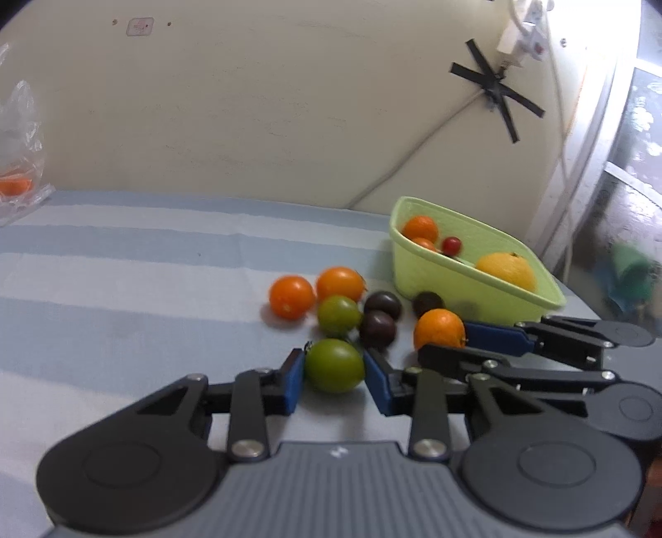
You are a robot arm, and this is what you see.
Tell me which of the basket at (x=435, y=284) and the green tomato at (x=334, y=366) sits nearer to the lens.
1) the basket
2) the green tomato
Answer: 2
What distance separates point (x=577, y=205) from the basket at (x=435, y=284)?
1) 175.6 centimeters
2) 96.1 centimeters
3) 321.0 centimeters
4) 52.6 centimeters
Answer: 4
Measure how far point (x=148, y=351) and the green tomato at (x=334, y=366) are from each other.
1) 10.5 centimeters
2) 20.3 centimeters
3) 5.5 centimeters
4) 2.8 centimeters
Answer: 1
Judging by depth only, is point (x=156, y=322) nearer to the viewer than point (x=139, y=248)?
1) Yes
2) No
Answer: 1
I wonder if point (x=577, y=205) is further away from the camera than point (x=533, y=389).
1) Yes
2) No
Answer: 1
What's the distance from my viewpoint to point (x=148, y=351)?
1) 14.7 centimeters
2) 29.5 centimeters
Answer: 1
